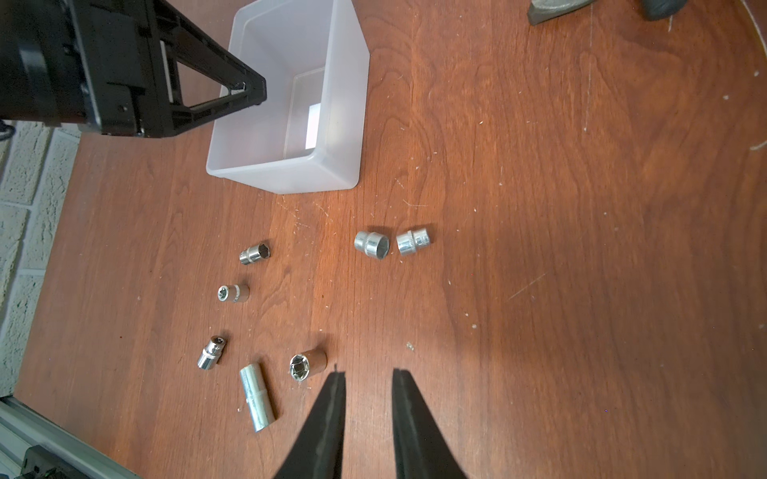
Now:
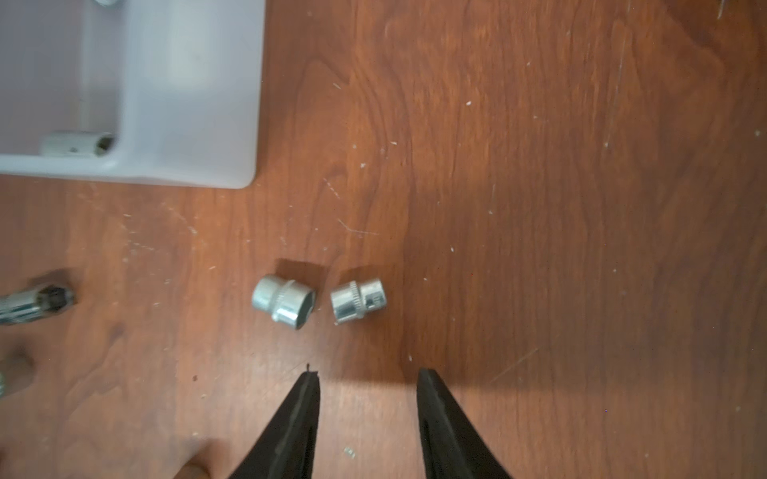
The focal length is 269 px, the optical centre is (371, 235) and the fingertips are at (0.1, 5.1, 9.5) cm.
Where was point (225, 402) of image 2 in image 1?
[337, 311]
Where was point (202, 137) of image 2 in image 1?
[337, 154]
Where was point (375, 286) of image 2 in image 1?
[422, 232]
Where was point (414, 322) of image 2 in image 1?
[451, 258]
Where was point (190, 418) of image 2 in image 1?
[318, 320]
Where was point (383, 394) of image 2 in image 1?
[432, 308]
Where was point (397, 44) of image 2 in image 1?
[435, 100]
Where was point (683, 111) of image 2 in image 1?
[649, 96]
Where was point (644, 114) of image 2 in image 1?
[614, 104]
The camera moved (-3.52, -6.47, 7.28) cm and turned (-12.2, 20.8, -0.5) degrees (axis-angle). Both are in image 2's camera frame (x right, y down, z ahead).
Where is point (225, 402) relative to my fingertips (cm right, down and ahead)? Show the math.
In image 1: (337, 311)
Lens distortion: small
With the camera's turn undone = (337, 311) rotated by (12.2, -20.8, 0.5) degrees = (231, 256)
Shift in y = 256 - 402 = -146 px
Pixels from centre = 256 - 235 = 21 px
Depth = (focal length * move down - pixels from centre * move ahead) / shift = (269 * (-6.47) - 21 * 7.28) / (-146) = (-1740.43 - 152.88) / (-146) = -1893.31 / (-146) = 13.0 cm
Right of the camera ≈ -7.0 cm
Down from the camera ≈ 7.6 cm
Offset = (right, down, depth) - fingertips = (-7.0, 7.6, 13.0) - (0.1, 5.1, 9.5) = (-7.1, 2.5, 3.5) cm
Is that point where the fingertips would close? no
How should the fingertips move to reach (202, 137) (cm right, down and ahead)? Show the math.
In image 1: (337, 154)
Lens distortion: small, but non-square pixels can throw off triangulation
Estimated depth ≈ 8.5 cm
Right of the camera ≈ -5.3 cm
Down from the camera ≈ -2.9 cm
Offset = (right, down, depth) - fingertips = (-5.3, -2.9, 8.5) - (0.1, 5.1, 9.5) = (-5.4, -8.0, -1.0) cm
Is that point where the fingertips would close? no
